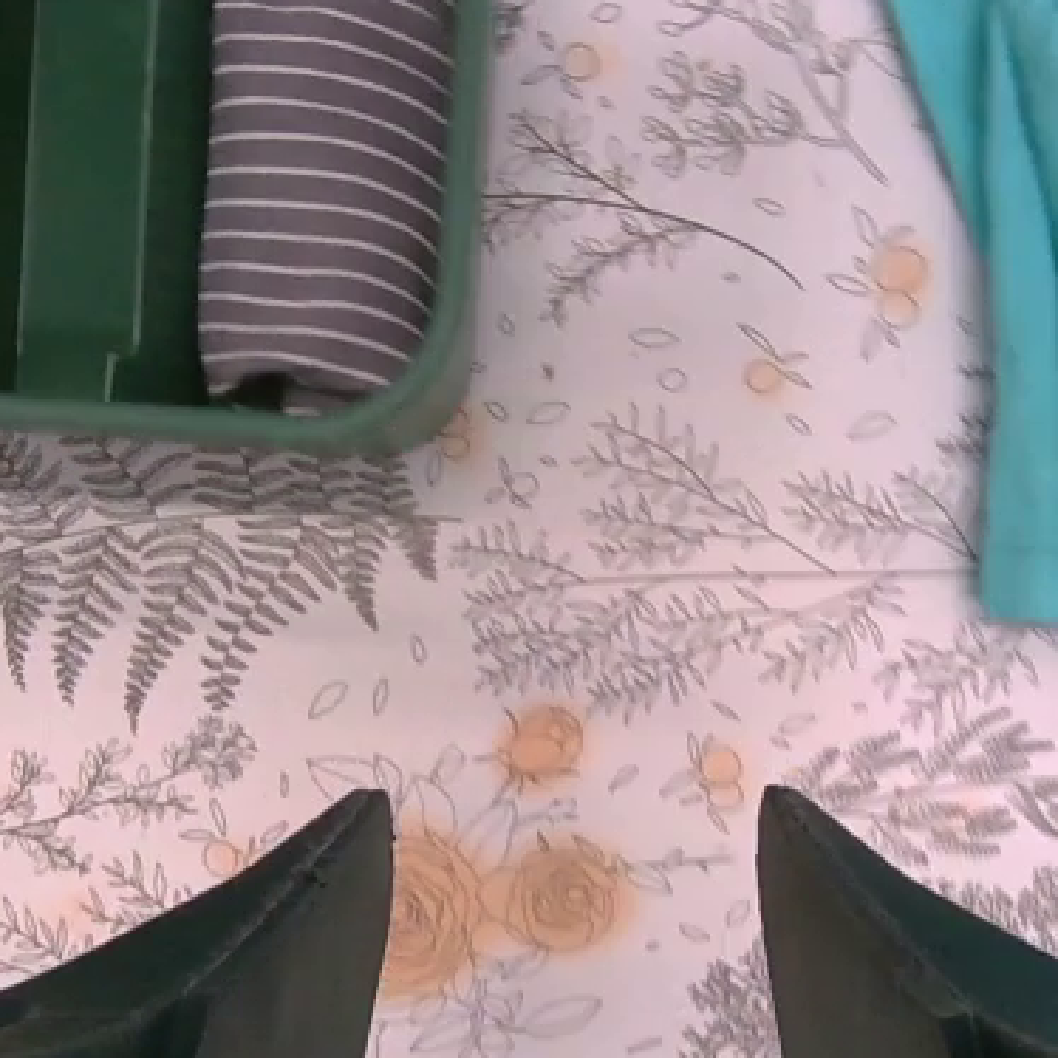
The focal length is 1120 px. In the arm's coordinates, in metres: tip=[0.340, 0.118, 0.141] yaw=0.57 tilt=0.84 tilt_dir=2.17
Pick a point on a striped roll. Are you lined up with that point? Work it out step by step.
Striped roll: pixel (329, 69)
Going straight down, the gripper lands at: (594, 731)
Error right in the image ≈ -0.049 m
Error up in the image ≈ 0.133 m
Image right, in the arm's axes = (cos(yaw), sin(yaw)) = (cos(0.57), sin(0.57)) = (0.842, 0.540)
Image up, in the arm's axes = (-sin(yaw), cos(yaw)) = (-0.540, 0.842)
Move = error right · image right + error up · image up = -0.049 · (0.842, 0.540) + 0.133 · (-0.540, 0.842) = (-0.113, 0.086) m
Goal = tip + move = (0.340, 0.118) + (-0.113, 0.086) = (0.227, 0.204) m
Distance to move = √((-0.113)² + 0.086²) = 0.142 m
Lined up (within 0.02 m)? 0.142 ≥ 0.02, so no
